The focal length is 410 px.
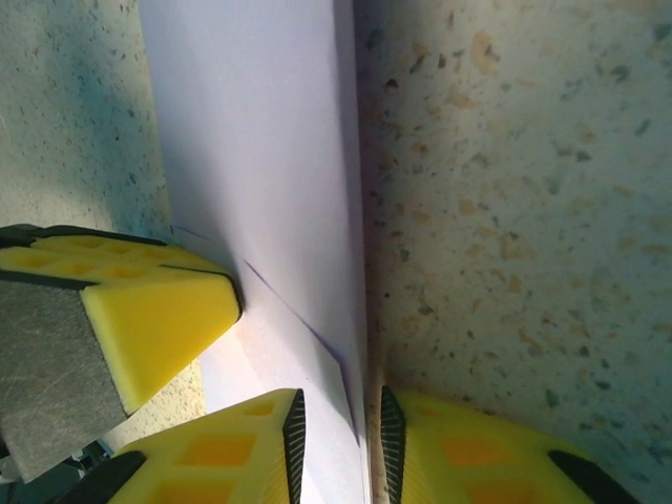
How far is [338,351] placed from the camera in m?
0.098

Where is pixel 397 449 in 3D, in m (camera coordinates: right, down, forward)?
(0.011, 0.035, 0.074)

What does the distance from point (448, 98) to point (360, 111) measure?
1.8 centimetres

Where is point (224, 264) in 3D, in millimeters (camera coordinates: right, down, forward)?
(-35, 2, 127)

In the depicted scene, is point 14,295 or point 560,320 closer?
point 560,320

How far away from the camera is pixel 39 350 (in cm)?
9.8

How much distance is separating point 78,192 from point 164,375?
0.486ft

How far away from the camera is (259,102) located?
9.0 centimetres

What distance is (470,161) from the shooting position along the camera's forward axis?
6.6 cm

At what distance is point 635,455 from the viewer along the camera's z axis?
0.206 ft

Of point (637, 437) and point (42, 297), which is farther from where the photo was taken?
point (42, 297)

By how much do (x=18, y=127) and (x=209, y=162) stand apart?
0.219 m

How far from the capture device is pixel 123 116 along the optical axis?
0.146m

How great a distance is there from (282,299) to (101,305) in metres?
0.043

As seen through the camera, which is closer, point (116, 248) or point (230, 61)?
point (230, 61)

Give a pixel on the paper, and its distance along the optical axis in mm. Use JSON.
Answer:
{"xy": [264, 158], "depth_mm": 95}

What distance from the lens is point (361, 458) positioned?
0.345ft

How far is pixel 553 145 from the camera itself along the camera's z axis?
57mm
